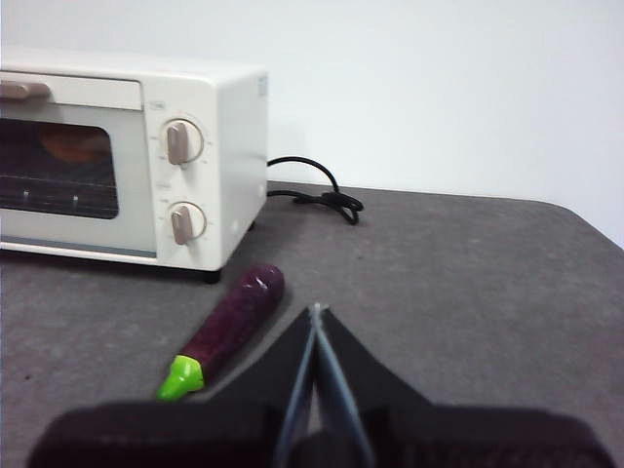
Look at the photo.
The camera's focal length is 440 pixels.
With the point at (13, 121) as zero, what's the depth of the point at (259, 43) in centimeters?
It's 32.0 cm deeper.
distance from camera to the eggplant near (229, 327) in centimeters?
That's 34.6 cm.
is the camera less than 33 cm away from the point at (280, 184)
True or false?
false
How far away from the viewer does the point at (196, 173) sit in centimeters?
That's 39.0 cm.
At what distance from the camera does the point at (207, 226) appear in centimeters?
Close to 41.2 cm.
